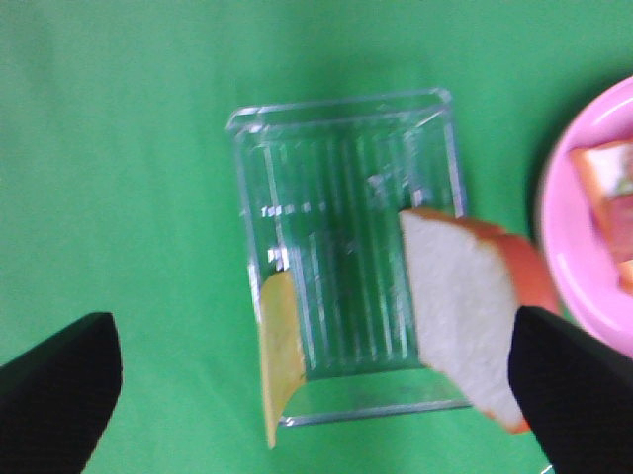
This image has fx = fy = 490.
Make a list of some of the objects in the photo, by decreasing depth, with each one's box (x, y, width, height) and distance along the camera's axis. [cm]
1. pink plate: [539, 76, 94, 280], 34.0 cm
2. clear plastic tray: [226, 89, 240, 337], 33.7 cm
3. bread slice: [570, 140, 63, 154], 32.0 cm
4. bread slice: [400, 208, 158, 224], 24.8 cm

